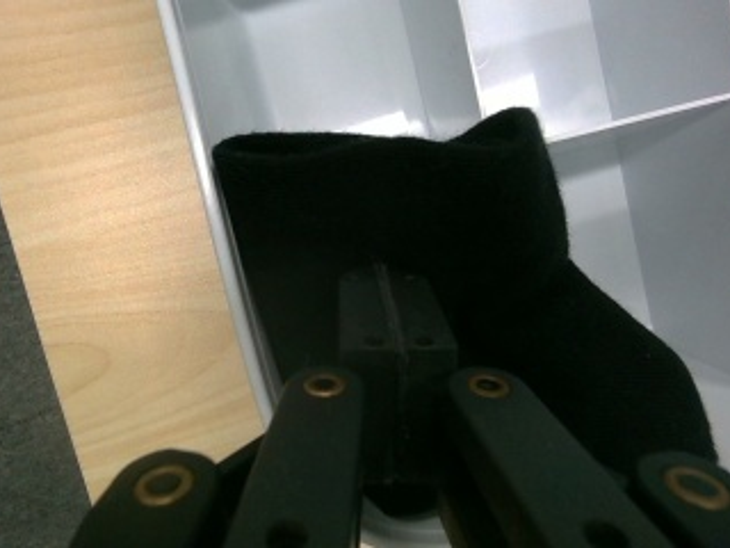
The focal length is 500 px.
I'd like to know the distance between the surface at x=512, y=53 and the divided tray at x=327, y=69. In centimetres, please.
~6.4 cm

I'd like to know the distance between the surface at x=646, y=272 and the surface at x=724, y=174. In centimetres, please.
~5.1 cm

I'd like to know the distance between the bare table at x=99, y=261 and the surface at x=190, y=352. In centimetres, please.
~4.6 cm

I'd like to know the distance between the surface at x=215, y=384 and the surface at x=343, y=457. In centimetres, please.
~13.2 cm

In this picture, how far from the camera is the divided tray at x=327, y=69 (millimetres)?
~169 mm

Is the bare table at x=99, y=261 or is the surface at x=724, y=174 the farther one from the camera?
the bare table at x=99, y=261

